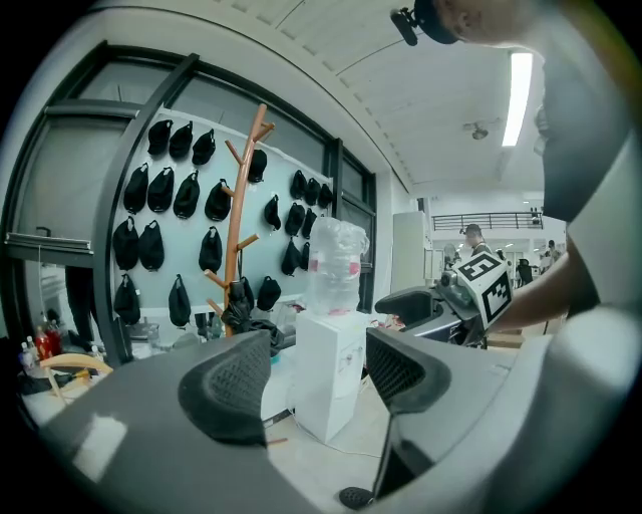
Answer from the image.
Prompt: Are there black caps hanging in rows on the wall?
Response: Yes, several rows of black caps hang there.

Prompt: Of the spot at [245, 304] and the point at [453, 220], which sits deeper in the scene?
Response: point at [453, 220]

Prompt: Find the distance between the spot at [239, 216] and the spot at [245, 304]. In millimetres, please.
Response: 269

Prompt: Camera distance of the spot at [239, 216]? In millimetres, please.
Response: 430

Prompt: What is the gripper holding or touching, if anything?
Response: Nothing that can be seen.

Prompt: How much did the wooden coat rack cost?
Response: I can't tell the price of the coat rack from the photo.

